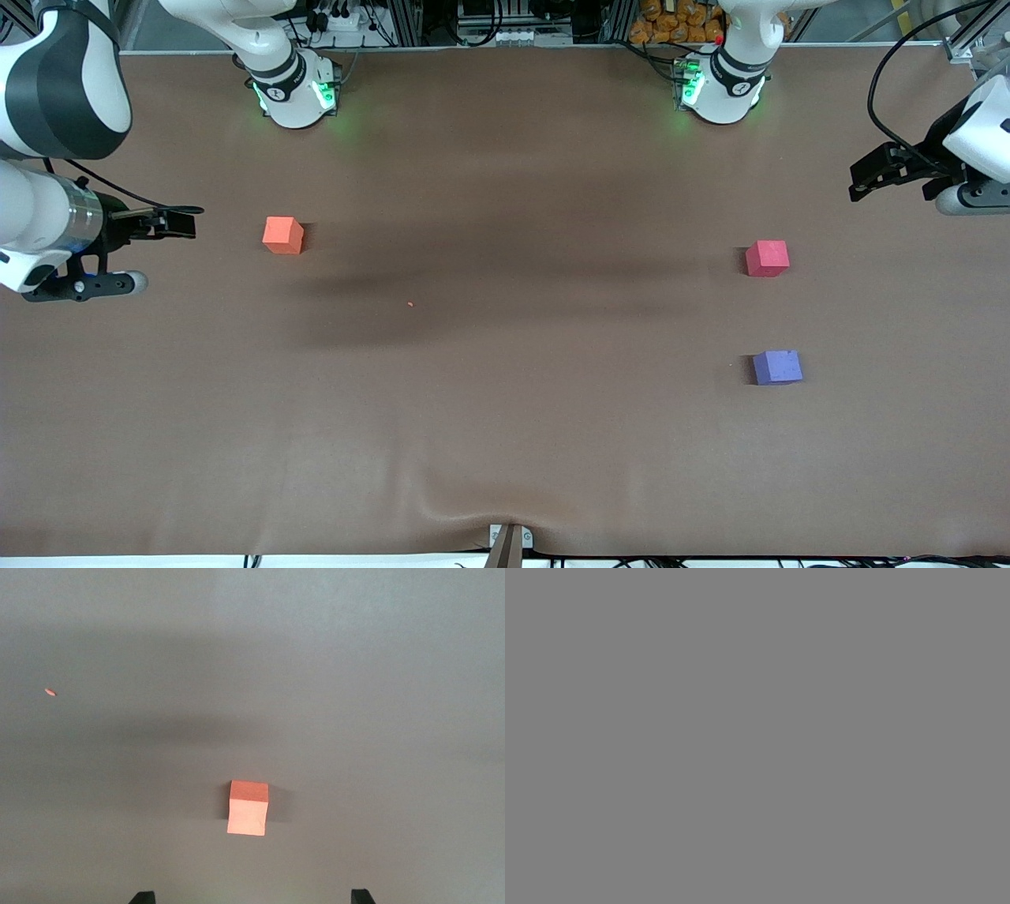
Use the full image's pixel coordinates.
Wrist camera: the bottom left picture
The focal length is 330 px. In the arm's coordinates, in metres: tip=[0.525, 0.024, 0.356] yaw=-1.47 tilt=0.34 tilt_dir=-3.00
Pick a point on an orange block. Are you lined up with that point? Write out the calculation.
Orange block: pixel (248, 808)
Spot straight below the gripper: (261, 708)
Error right in the image ≈ -0.023 m
Error up in the image ≈ -0.138 m
Image right, in the arm's axes = (cos(yaw), sin(yaw)) = (cos(-1.47), sin(-1.47)) = (0.101, -0.995)
Image up, in the arm's axes = (-sin(yaw), cos(yaw)) = (0.995, 0.101)
Move = error right × image right + error up × image up = -0.023 × (0.101, -0.995) + (-0.138) × (0.995, 0.101) = (-0.140, 0.009) m
New position = tip + move = (0.525, 0.024) + (-0.140, 0.009) = (0.385, 0.033) m
Length of the move = √((-0.140)² + 0.009²) = 0.140 m
Lined up (within 0.02 m)? 0.140 ≥ 0.02, so no
